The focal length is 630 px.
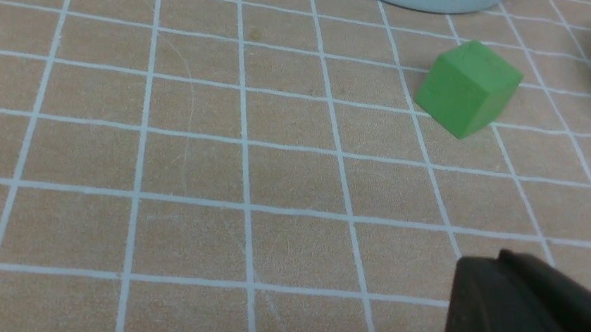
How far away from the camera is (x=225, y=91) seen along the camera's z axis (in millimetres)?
330

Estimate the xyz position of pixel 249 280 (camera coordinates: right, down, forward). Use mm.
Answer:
(-18, 45, 252)

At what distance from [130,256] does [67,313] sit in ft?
0.10

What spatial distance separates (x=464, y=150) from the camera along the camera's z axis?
1.141 feet

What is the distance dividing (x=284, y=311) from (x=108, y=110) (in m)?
0.13

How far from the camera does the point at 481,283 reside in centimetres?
10.7

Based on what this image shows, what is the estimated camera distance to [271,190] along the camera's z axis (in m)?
0.29

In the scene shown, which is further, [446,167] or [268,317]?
[446,167]

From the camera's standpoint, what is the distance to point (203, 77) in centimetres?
33.1

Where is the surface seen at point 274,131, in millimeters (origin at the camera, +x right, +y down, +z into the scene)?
(-11, -18, 320)

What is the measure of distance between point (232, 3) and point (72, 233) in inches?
7.62

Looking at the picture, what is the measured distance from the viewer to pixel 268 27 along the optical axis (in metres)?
0.38

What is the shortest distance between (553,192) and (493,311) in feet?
0.88

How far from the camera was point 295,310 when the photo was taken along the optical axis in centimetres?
25.5

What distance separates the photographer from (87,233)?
25.2cm

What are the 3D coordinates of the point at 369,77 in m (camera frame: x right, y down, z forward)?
(0.042, -0.051, 0.369)

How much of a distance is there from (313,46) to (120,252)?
0.605 feet

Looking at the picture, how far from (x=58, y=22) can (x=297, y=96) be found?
0.13 m

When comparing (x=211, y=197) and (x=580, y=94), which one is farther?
(x=580, y=94)

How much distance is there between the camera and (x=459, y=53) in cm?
34.0
